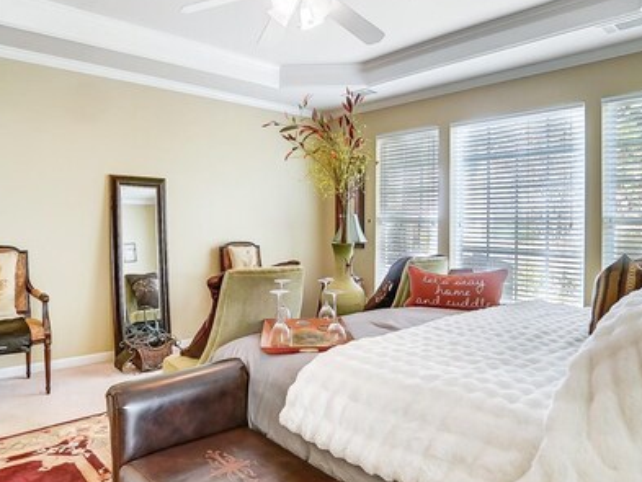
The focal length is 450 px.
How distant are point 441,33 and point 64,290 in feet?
13.4

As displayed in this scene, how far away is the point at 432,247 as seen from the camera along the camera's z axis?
4.94m

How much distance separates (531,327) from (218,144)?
392 cm

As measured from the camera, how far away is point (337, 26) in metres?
3.73

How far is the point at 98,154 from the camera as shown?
4154 millimetres

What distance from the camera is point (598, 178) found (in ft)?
12.5

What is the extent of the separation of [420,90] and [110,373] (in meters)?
4.17

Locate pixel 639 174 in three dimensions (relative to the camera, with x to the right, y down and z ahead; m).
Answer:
(2.54, -0.53, 3.62)

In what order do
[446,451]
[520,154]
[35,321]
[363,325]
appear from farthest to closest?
[520,154], [35,321], [363,325], [446,451]

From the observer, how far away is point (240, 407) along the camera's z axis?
1.78 meters

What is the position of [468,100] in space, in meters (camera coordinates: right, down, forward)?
(1.50, -1.44, 4.61)

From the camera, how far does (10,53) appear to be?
3687 millimetres

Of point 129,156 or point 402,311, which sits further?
point 129,156

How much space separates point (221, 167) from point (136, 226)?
117cm

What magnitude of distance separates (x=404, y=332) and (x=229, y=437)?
825 mm

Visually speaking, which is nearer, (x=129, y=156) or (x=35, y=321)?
(x=35, y=321)

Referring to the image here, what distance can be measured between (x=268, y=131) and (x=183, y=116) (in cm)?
107

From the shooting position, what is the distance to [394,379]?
4.49 ft

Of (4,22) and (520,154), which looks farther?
(520,154)

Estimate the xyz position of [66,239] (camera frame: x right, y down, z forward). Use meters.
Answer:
(-2.31, -0.01, 4.00)

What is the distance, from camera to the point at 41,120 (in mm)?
3859

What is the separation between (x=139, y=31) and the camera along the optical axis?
377 cm

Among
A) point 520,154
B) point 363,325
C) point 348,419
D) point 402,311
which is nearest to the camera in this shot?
point 348,419
